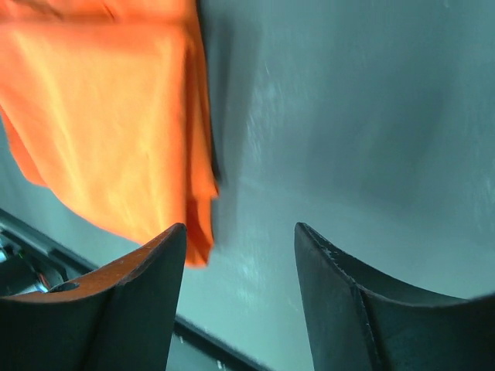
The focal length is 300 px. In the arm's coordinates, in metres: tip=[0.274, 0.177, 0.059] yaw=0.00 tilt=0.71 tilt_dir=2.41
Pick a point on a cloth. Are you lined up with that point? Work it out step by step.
Cloth: at (105, 111)
Spot straight below the gripper: (283, 193)
Error right in the image: about -0.105 m
Error up in the image: about 0.046 m
Image right, in the arm's axes = (cos(yaw), sin(yaw)) = (cos(0.00), sin(0.00)) = (1.000, 0.000)
Image up, in the arm's axes = (-sin(yaw), cos(yaw)) = (0.000, 1.000)
Move = error right * image right + error up * image up = -0.105 * (1.000, 0.000) + 0.046 * (0.000, 1.000) = (-0.105, 0.046) m
Goal = tip + move = (0.274, 0.177) + (-0.105, 0.046) = (0.169, 0.223) m
Distance to move = sqrt((-0.105)^2 + 0.046^2) = 0.115 m
Lined up (within 0.02 m)? 0.115 >= 0.02, so no
